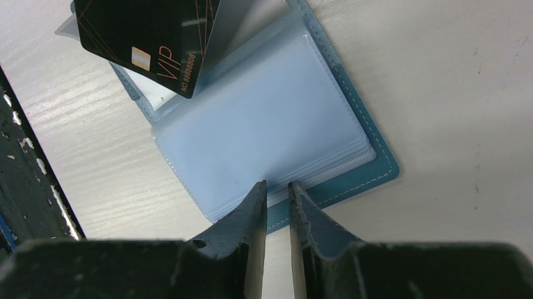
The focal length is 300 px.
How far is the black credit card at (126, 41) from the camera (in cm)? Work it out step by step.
Physical span ≈ 5.7 cm
Opposite edges: (80, 41), (207, 41)
Span in pixels = 207 - 80 = 127 px
Distance from the camera = focal length * physical span / span in pixels = 300 * 5.7 / 127 = 13.5 cm
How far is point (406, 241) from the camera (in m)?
0.148
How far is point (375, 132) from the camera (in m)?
0.137
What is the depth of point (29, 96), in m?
0.188
